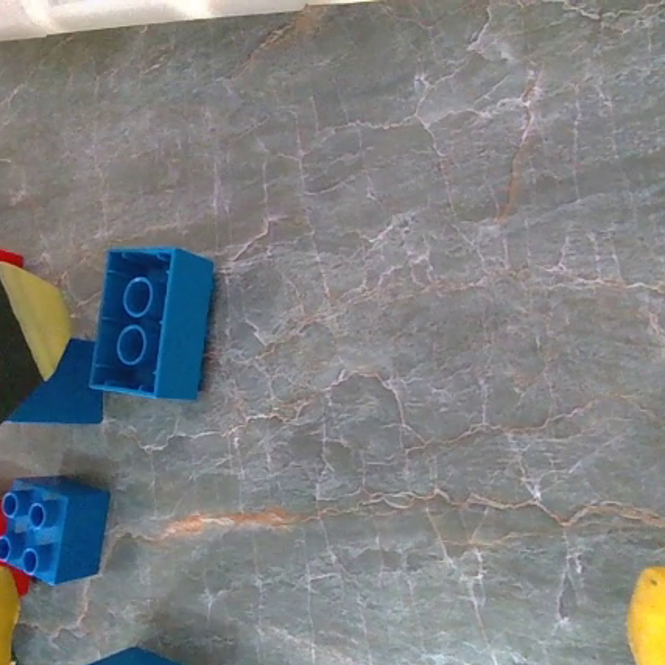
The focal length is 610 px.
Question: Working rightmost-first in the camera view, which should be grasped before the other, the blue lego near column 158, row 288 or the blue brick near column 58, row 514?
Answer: the blue lego

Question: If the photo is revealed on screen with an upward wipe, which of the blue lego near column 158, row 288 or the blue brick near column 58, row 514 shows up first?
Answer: the blue brick

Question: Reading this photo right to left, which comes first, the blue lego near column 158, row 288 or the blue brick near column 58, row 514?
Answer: the blue lego

